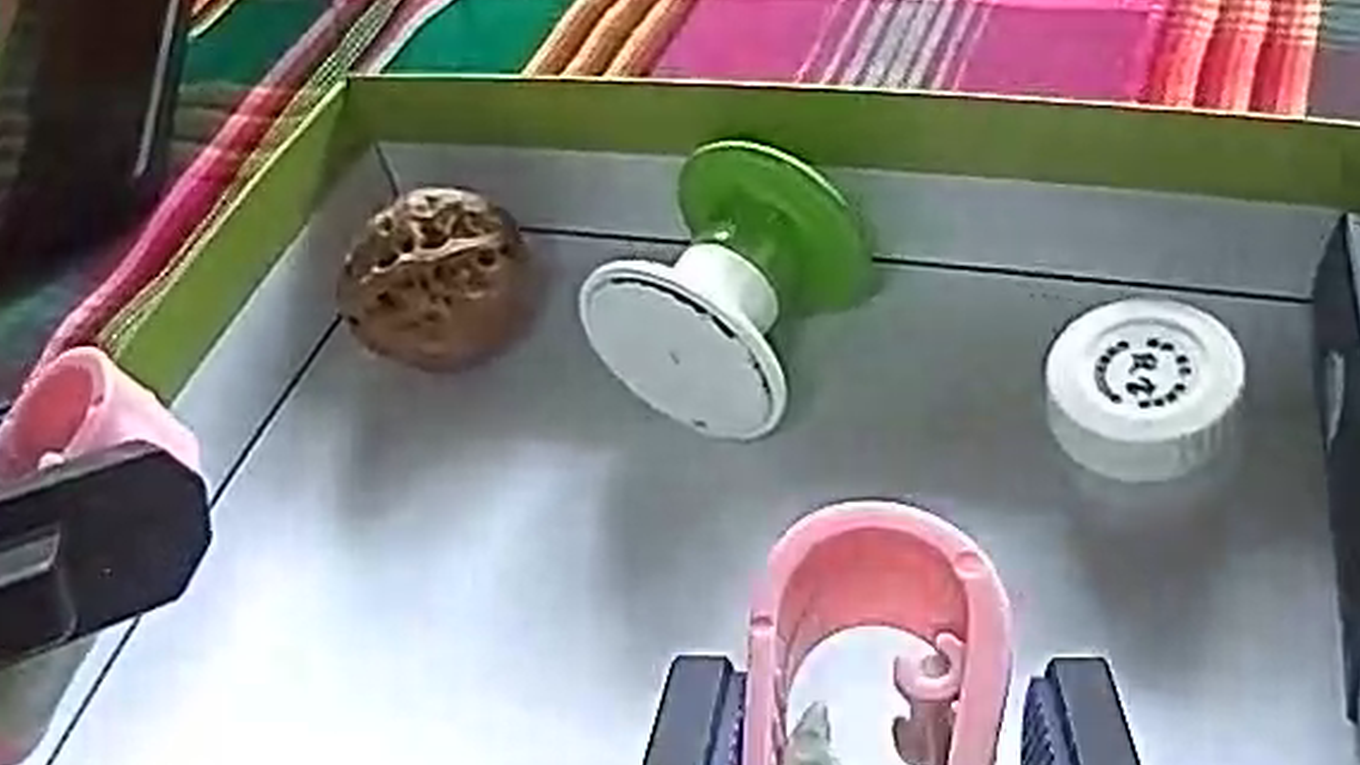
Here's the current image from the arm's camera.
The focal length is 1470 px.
Input: What width must the gripper clear to close on the white round cap @ (1141, 378)? Report lengths in m. A rough figure will do. Reply in plain English.
Output: Maybe 0.03 m.
Input: Does a 0.05 m opening suffice to grasp the walnut @ (436, 280) across its width?
Output: Yes.
Input: How far do you reckon the walnut @ (436, 280) is from the white round cap @ (1141, 378)? Report lengths in m. A rough figure will do. Reply in plain English.
Output: 0.11 m or so.
Input: Depth-wise, the walnut @ (436, 280) or the white round cap @ (1141, 378): which comes first? Reply in plain English.
Output: The white round cap is the nearer one.
